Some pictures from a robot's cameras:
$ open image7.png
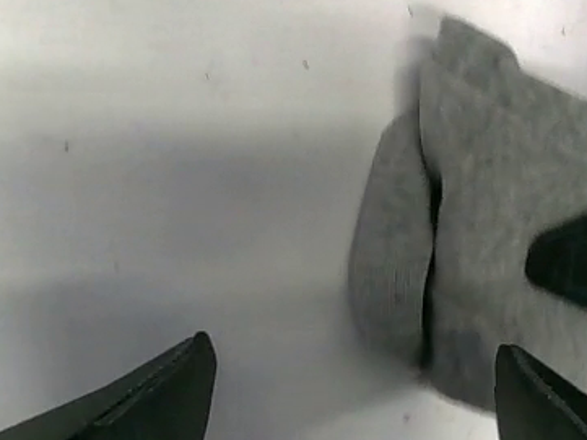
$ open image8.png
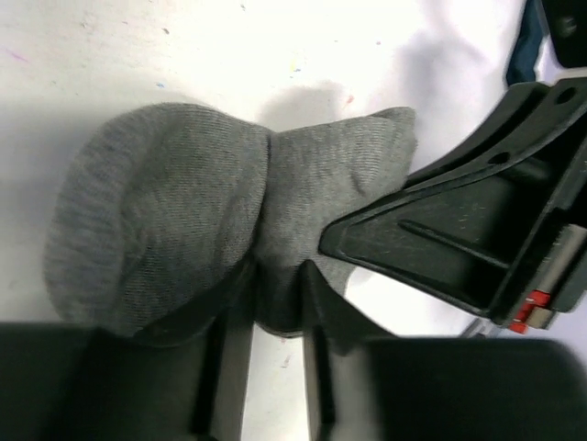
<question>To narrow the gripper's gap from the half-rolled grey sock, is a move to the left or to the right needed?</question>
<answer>left</answer>
